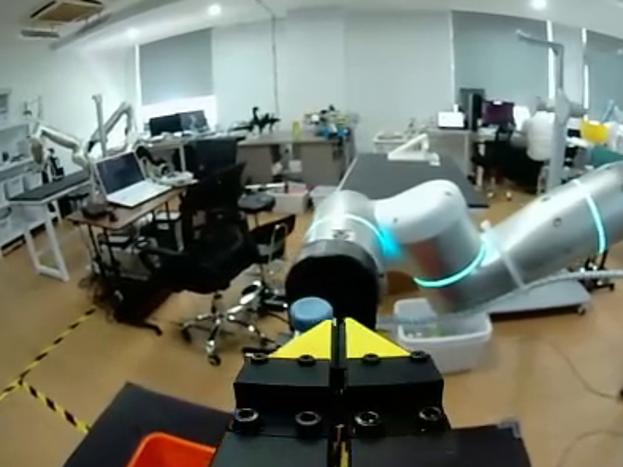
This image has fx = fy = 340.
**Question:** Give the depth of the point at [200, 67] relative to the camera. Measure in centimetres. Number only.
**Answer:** 486.2

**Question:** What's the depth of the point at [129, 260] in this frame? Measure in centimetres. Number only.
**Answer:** 219.5

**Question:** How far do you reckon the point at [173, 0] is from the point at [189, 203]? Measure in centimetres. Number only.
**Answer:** 302.2

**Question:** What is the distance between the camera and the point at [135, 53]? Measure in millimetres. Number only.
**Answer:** 4940

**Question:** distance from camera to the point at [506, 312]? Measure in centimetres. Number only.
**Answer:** 173.1

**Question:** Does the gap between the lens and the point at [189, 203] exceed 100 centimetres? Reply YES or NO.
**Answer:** YES

